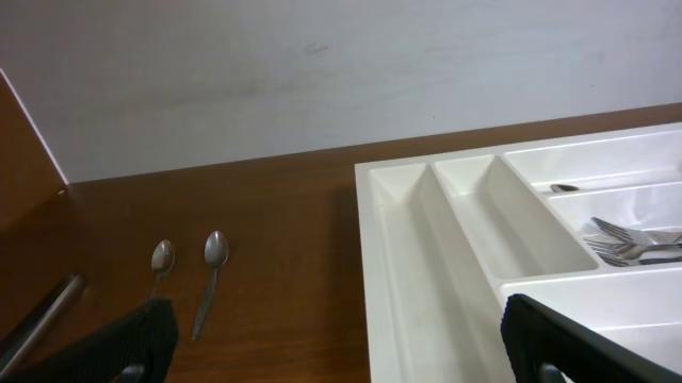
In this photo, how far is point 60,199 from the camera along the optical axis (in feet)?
2.000

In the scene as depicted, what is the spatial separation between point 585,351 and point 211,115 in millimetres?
625

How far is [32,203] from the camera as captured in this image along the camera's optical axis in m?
0.593

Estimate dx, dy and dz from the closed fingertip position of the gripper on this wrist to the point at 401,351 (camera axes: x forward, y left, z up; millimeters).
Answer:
(167, -46, -88)

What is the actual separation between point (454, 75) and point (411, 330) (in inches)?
17.44

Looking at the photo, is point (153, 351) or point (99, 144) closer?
point (153, 351)

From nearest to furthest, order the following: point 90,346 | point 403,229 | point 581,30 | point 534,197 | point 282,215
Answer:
1. point 90,346
2. point 534,197
3. point 403,229
4. point 282,215
5. point 581,30

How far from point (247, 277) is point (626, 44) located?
2.202ft

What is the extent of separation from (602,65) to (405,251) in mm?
496

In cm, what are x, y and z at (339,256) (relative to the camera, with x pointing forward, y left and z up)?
(37.2, 0.3, -6.9)

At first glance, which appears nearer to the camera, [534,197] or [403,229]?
[534,197]

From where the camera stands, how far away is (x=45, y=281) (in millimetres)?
406

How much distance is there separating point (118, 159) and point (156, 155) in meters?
0.072

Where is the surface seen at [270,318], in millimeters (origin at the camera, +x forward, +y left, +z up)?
(312, 65, -114)

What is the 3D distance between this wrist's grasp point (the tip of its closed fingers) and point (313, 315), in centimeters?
22.9

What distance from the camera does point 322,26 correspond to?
0.535 m

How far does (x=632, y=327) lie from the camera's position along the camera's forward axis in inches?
10.02

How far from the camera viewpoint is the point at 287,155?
2.075 feet

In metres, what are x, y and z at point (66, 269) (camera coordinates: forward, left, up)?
(0.421, 0.339, -0.095)

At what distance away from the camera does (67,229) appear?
0.509 meters

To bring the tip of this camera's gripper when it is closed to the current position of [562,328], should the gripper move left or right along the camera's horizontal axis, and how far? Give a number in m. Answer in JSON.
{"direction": "right", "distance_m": 0.047}

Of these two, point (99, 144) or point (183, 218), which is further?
point (99, 144)

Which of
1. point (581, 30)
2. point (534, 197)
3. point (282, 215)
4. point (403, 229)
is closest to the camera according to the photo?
point (534, 197)

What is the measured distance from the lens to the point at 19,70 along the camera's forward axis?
570 mm

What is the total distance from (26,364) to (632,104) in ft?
2.931

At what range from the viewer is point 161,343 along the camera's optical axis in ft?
0.289

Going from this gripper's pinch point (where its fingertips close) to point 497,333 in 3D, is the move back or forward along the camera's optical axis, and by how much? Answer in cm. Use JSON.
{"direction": "forward", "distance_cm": 15.3}
